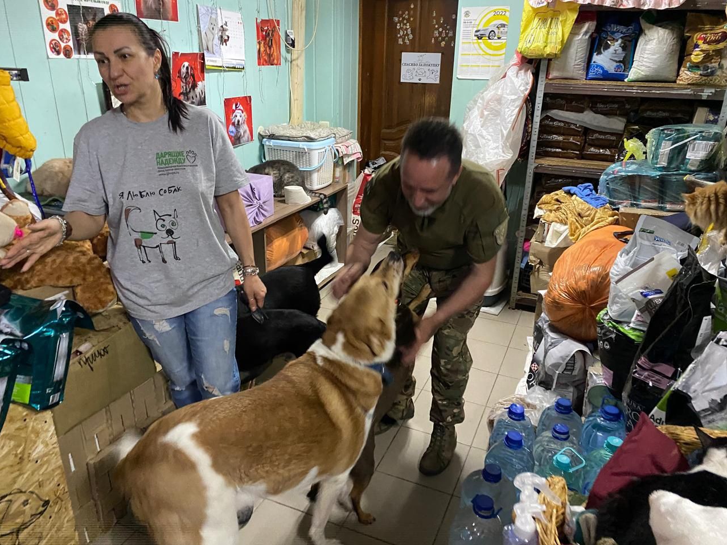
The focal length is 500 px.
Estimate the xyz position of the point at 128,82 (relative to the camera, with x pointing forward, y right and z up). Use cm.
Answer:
(138, -65, 52)

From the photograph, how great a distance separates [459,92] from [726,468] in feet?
10.6

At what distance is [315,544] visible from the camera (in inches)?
66.4

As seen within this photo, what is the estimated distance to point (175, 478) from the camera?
124 cm

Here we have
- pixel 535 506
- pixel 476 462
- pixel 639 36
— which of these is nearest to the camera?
pixel 535 506

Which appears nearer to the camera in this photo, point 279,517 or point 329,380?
point 329,380

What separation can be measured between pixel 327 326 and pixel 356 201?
8.95 feet

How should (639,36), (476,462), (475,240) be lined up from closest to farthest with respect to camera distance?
1. (475,240)
2. (476,462)
3. (639,36)

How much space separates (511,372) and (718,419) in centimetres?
153

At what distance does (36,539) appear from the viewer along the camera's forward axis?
58.2 inches

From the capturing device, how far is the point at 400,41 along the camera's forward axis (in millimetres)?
4145

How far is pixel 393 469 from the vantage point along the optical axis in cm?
209

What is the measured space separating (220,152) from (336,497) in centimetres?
120

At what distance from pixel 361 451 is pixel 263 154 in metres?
2.51

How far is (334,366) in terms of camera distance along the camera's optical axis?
4.78 feet

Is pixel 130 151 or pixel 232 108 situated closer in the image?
pixel 130 151

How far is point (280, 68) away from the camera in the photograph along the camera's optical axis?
357 cm

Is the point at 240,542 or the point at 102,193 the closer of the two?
the point at 102,193

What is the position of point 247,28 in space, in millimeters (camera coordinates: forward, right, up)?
(3152, -729, 1542)

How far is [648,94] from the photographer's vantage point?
9.25 ft

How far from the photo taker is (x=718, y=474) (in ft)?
2.81

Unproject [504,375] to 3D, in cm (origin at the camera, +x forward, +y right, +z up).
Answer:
(274, 77, -57)

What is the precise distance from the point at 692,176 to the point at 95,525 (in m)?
3.04
